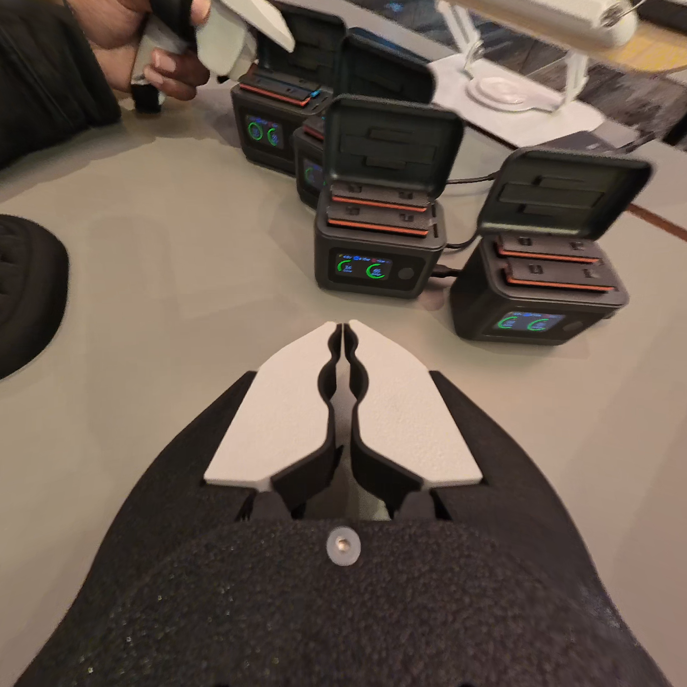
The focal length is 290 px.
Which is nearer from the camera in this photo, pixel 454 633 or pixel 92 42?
pixel 454 633

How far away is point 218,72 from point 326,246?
202 millimetres

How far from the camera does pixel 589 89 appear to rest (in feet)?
6.984

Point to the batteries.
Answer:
[375,219]

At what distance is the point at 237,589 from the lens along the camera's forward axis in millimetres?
45

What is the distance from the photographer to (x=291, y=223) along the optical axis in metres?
0.230

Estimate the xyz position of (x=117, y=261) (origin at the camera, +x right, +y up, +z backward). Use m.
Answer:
(-0.156, 0.057, -0.199)

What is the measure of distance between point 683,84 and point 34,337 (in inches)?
165.58

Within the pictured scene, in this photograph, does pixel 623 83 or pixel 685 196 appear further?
pixel 623 83

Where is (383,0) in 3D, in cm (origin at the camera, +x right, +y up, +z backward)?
(37.5, 322.3, -271.2)

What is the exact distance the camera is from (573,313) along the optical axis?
0.512 feet

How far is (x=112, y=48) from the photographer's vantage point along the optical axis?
235mm

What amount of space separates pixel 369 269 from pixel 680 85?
4028 mm

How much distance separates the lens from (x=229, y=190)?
0.799ft

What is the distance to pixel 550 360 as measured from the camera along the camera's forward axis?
18.8 cm

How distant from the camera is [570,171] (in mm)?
152

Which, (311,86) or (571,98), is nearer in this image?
(311,86)

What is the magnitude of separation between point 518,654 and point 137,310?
0.719ft
